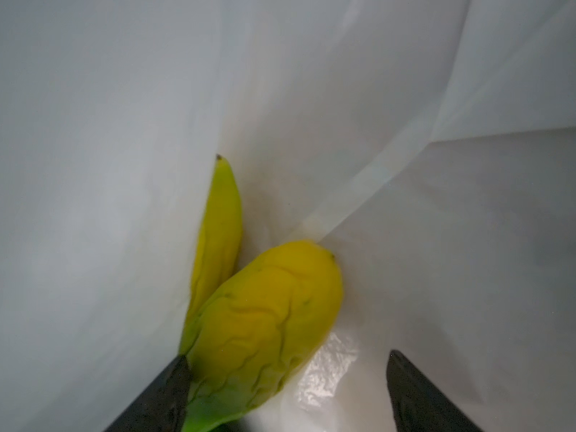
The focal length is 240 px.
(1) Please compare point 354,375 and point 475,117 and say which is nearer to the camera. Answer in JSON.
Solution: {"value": "point 475,117"}
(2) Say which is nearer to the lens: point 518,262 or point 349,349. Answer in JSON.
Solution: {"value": "point 518,262"}
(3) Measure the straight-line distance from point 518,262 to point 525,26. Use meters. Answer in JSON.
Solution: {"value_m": 0.072}
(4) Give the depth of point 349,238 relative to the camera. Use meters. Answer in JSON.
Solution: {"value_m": 0.111}
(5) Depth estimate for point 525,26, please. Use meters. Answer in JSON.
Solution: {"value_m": 0.082}
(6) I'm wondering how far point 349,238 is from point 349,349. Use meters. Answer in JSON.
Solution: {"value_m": 0.050}
